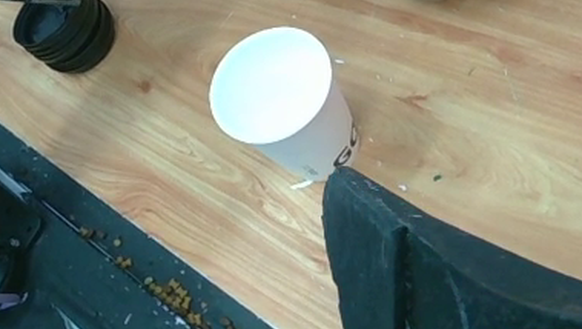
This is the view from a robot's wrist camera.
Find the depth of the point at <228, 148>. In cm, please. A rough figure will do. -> 58 cm
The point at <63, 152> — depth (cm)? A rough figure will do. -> 65 cm
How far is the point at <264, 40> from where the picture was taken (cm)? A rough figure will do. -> 47 cm
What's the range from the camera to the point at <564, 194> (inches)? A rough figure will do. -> 19 in
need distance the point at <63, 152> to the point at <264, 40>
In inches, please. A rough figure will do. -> 12 in
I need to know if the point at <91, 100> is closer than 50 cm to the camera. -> no
